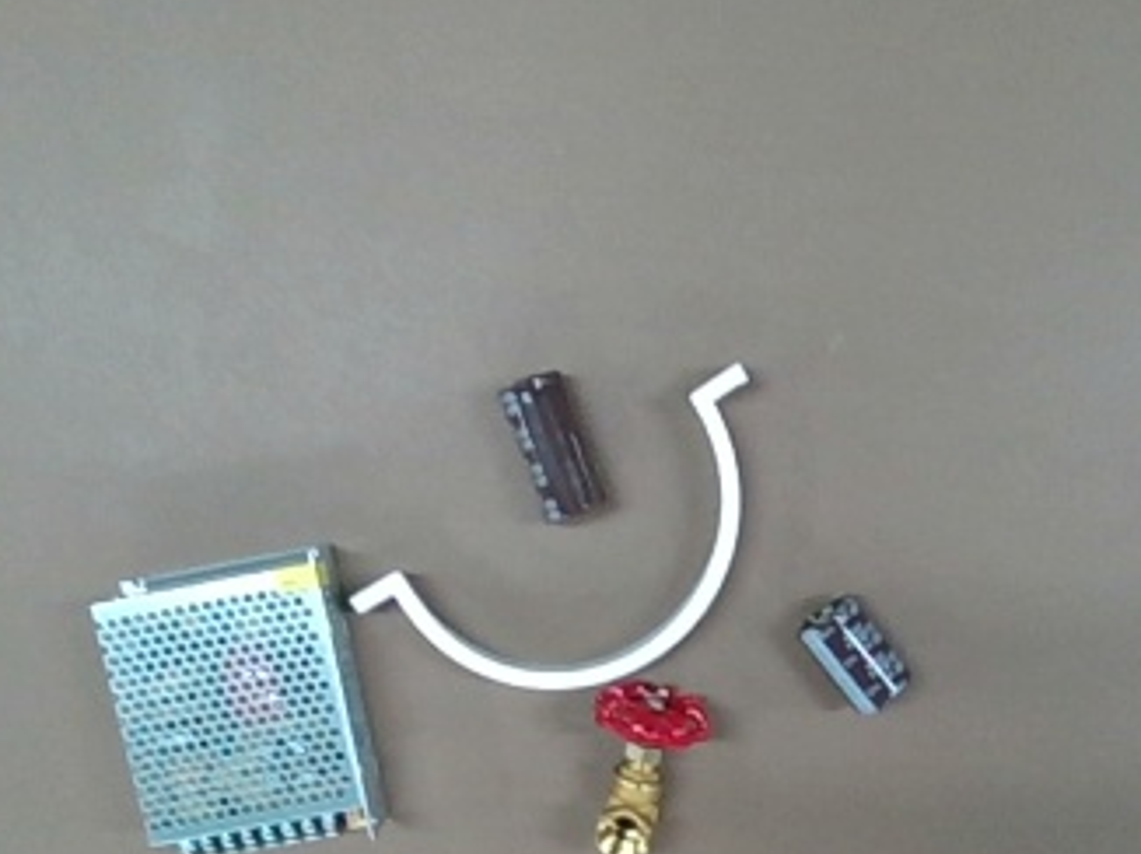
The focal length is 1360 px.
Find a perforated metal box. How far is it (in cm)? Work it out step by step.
Position in the image: (229, 666)
Edges: (207, 568), (268, 845)
Apparent size = √((268 − 207)² + (845 − 568)²) = 284 px
Actual size ≈ 12.5 cm
Depth = focal length × actual size / apparent size = 1360 × 12.5 / 284 = 59.9 cm
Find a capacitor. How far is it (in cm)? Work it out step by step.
Position in the image: (540, 407)
Edges: (529, 376), (577, 519)
Apparent size = √((577 − 529)² + (519 − 376)²) = 151 px
Actual size ≈ 6.4 cm
Depth = focal length × actual size / apparent size = 1360 × 6.4 / 151 = 57.6 cm
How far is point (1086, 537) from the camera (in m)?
0.610
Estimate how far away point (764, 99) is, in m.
0.584
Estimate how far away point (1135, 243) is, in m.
0.592
